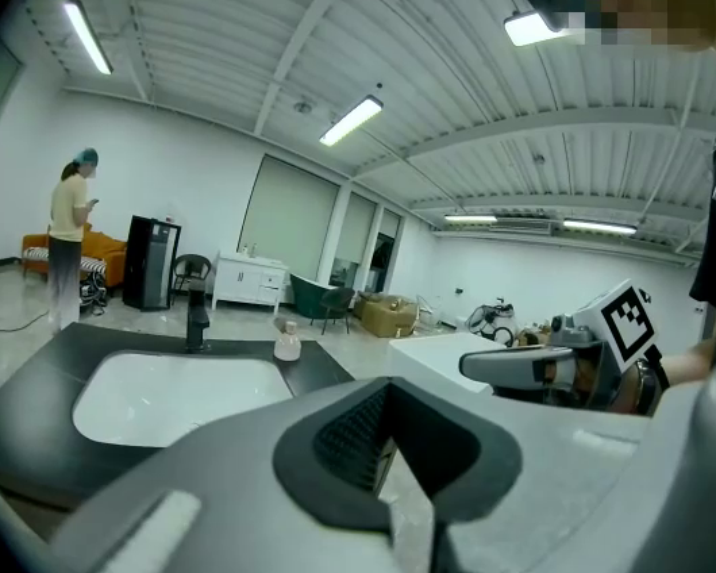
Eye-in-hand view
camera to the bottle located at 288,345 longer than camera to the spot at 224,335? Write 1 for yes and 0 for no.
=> 0
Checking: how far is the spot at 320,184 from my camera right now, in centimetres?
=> 362.4 centimetres
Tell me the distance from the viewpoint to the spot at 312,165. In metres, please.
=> 3.387 metres
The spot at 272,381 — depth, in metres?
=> 0.478 metres
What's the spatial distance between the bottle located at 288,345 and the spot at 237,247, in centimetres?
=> 315.2 centimetres
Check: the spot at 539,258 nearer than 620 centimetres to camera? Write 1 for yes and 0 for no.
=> 1
